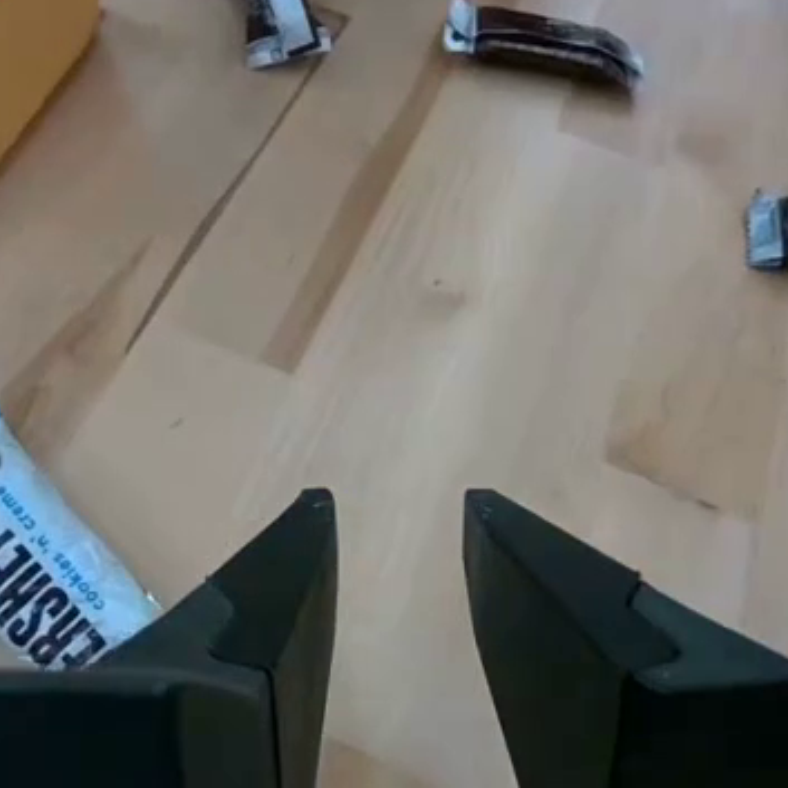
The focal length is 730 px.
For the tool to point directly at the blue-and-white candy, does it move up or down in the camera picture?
Down

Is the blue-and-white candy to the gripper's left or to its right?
Left

